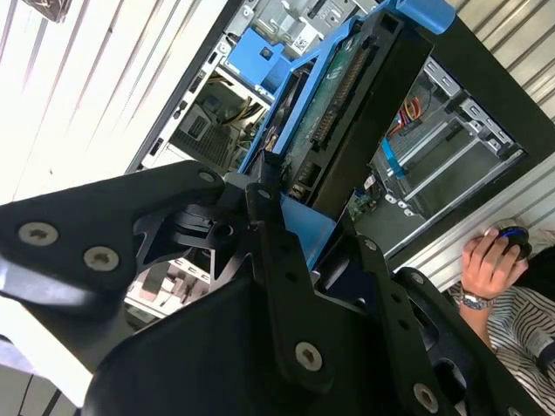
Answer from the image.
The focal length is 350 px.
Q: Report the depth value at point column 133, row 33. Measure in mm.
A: 482 millimeters
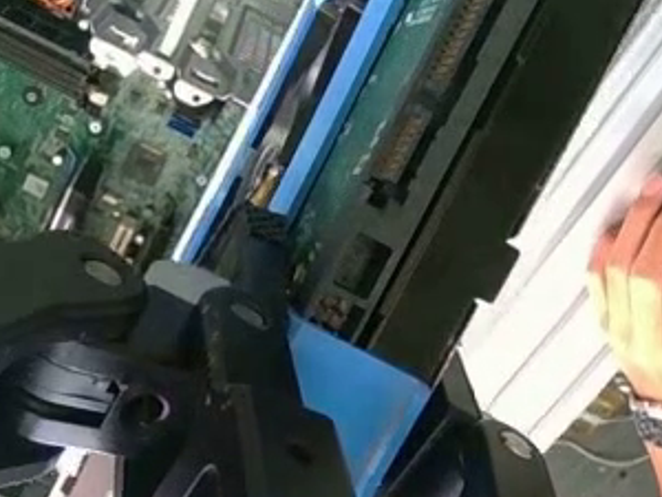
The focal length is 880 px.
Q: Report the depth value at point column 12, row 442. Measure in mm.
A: 101 millimeters
